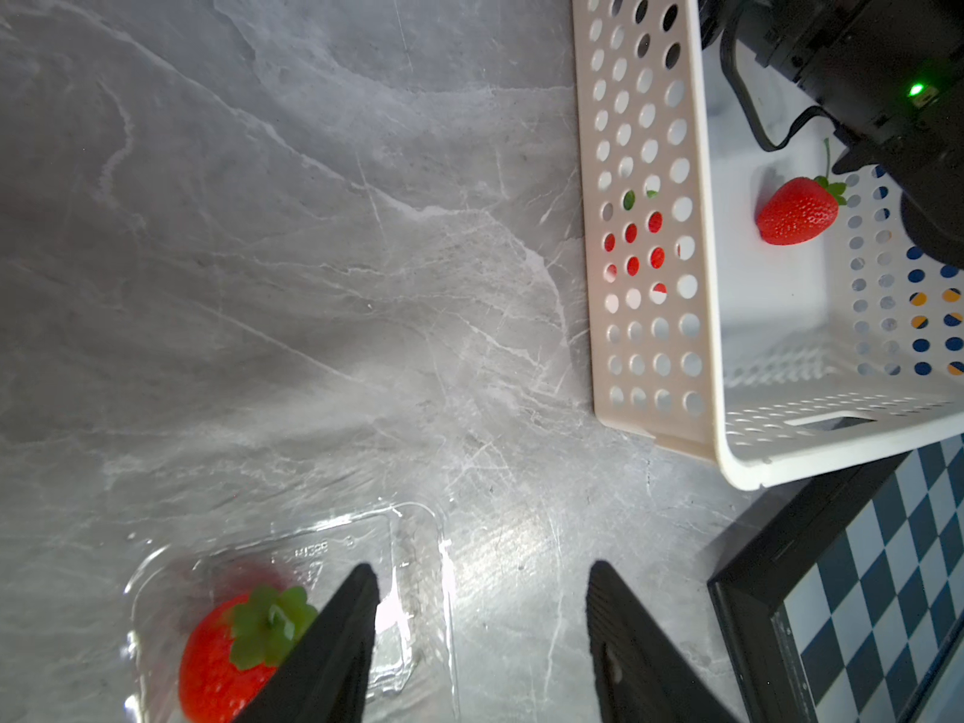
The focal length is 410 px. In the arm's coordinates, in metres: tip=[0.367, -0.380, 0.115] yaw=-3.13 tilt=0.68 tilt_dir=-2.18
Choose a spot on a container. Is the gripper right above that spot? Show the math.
Container: pixel (186, 578)
Spot straight below the gripper: (397, 491)
Offset right in the image ≈ -0.077 m
Offset up in the image ≈ -0.022 m
Image right, in the arm's axes = (cos(yaw), sin(yaw)) = (cos(-3.13), sin(-3.13)) = (-1.000, -0.012)
Image up, in the arm's axes = (-sin(yaw), cos(yaw)) = (0.012, -1.000)
Move = offset right × image right + offset up × image up = -0.077 × (-1.000, -0.012) + (-0.022) × (0.012, -1.000) = (0.077, 0.023) m
Goal = tip + move = (0.367, -0.380) + (0.077, 0.023) = (0.444, -0.357) m
Length of the move = √(0.077² + 0.023²) = 0.080 m
Lined up (within 0.02 m)? 0.080 ≥ 0.02, so no
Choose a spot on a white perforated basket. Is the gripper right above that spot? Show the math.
White perforated basket: pixel (788, 363)
Spot straight below the gripper: (397, 491)
Offset right in the image ≈ 0.287 m
Offset up in the image ≈ 0.059 m
Image right, in the arm's axes = (cos(yaw), sin(yaw)) = (cos(-3.13), sin(-3.13)) = (-1.000, -0.012)
Image up, in the arm's axes = (-sin(yaw), cos(yaw)) = (0.012, -1.000)
Move = offset right × image right + offset up × image up = 0.287 × (-1.000, -0.012) + 0.059 × (0.012, -1.000) = (-0.286, -0.062) m
Goal = tip + move = (0.367, -0.380) + (-0.286, -0.062) = (0.081, -0.442) m
Length of the move = √((-0.286)² + (-0.062)²) = 0.293 m
Lined up (within 0.02 m)? 0.293 ≥ 0.02, so no
